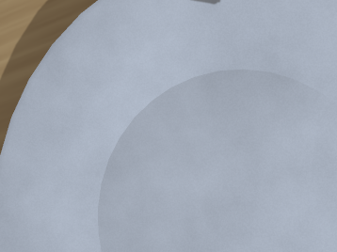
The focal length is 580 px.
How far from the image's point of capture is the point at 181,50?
29.5 centimetres

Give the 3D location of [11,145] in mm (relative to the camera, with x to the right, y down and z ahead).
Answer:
(-86, 11, 319)

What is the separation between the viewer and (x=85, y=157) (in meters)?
0.315

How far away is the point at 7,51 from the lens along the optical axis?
34.8 cm

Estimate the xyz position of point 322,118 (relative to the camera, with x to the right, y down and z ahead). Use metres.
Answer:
(0.072, -0.003, 0.270)

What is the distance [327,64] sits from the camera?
10.51 inches

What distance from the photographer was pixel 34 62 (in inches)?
13.37

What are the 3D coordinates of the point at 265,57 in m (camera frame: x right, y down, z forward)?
(0.046, -0.033, 0.280)

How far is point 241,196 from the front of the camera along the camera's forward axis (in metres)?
0.284

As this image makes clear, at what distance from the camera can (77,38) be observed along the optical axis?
1.006ft

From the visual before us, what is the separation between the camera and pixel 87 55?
307mm

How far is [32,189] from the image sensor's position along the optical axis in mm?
319
